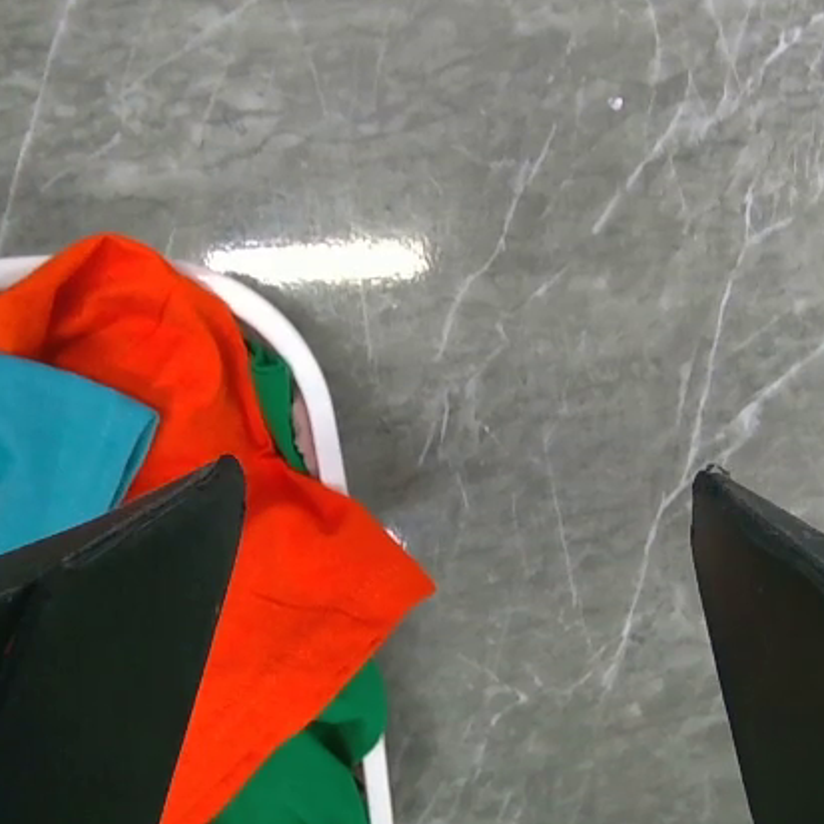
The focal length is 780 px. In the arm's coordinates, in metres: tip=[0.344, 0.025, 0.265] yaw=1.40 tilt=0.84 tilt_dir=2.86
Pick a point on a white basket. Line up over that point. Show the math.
White basket: at (324, 406)
Where the gripper would land: (423, 403)
Offset right in the image ≈ -0.041 m
Offset up in the image ≈ 0.004 m
Image right, in the arm's axes = (cos(yaw), sin(yaw)) = (cos(1.40), sin(1.40)) = (0.170, 0.985)
Image up, in the arm's axes = (-sin(yaw), cos(yaw)) = (-0.985, 0.170)
Move = offset right × image right + offset up × image up = -0.041 × (0.170, 0.985) + 0.004 × (-0.985, 0.170) = (-0.011, -0.040) m
Target = tip + move = (0.344, 0.025) + (-0.011, -0.040) = (0.333, -0.015) m
Distance to move = √((-0.011)² + (-0.040)²) = 0.041 m
Lined up already (within 0.02 m)? 0.041 ≥ 0.02, so no
